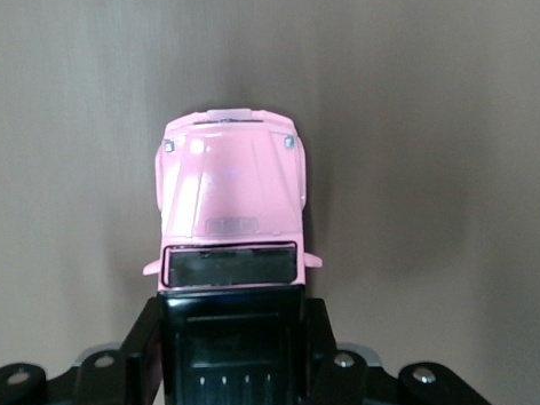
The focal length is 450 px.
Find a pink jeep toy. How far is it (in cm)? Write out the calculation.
Position in the image: (230, 165)
Edges: (226, 110), (233, 287)
Apparent size = √((233 - 226)² + (287 - 110)²) = 177 px
Physical size ≈ 5.8 cm
Depth = focal length × physical size / apparent size = 450 × 5.8 / 177 = 14.7 cm
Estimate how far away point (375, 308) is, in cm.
17.6
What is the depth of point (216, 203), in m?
0.140
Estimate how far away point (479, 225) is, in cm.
17.4
